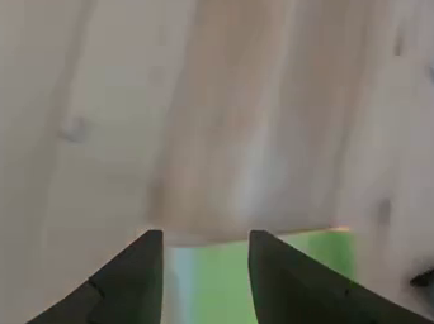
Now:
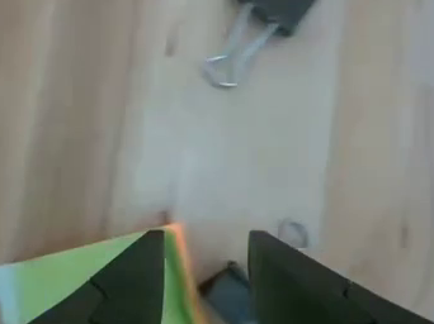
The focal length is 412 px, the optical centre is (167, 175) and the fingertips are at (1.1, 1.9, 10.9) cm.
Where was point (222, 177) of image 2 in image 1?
out of view
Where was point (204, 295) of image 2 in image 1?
[423, 285]
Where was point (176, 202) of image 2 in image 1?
[395, 196]
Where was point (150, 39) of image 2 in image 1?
[380, 39]
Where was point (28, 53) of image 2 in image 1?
[269, 49]
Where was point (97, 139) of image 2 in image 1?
[326, 133]
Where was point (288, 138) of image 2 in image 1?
out of view
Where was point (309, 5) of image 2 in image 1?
out of view
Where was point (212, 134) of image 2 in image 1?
out of view
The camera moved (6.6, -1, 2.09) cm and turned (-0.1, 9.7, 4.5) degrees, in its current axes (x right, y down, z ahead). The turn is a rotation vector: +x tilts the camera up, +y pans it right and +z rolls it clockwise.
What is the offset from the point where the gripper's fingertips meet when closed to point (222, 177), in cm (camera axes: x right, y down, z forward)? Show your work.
Match in image 1: out of view, so can't triangulate
Depth ≈ 18.0 cm
Right of the camera = (x - centre x) × depth / focal length = (222 - 167) × 18.0 / 412 = 2.4 cm
Down from the camera = (y - centre y) × depth / focal length = (177 - 175) × 18.0 / 412 = 0.1 cm
From the fingertips = (right, down, depth) - fingertips = (2.4, 0.1, 18.0) - (1.1, 1.9, 10.9) = (1.3, -1.8, 7.1) cm
If I closed now, would that point be between the fingertips? no
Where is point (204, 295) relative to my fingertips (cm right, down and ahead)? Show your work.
Match in image 1: (423, 285)
Lens distortion: small
Corrected for the turn = (423, 285) rotated by (0.1, -9.7, -4.5) degrees = (342, 259)
Parallax in x = 342 - 204 = 138 px
Pixels from centre = 342 - 167 = 175 px
Depth = (focal length × move right - pixels from centre × move ahead) / parallax = (412 × 6.6 - 175 × 2.09) / 138 = (2719.2 - 365.75) / 138 = 2353.45 / 138 = 17.1 cm
Right of the camera = (x - centre x) × depth / focal length = (204 - 167) × 17.1 / 412 = 1.5 cm
Down from the camera = (y - centre y) × depth / focal length = (295 - 175) × 17.1 / 412 = 5.0 cm
From the fingertips = (right, down, depth) - fingertips = (1.5, 5.0, 17.1) - (1.1, 1.9, 10.9) = (0.4, 3.1, 6.2) cm
If I closed now, would that point be between the fingertips? no
